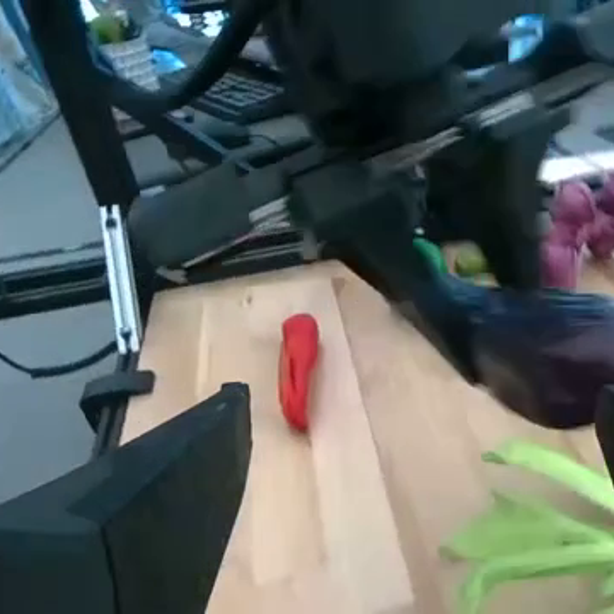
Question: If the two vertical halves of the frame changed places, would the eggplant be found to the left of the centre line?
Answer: Yes

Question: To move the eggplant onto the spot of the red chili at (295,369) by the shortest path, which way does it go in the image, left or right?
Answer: Left

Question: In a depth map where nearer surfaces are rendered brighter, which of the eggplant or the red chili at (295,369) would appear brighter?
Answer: The eggplant

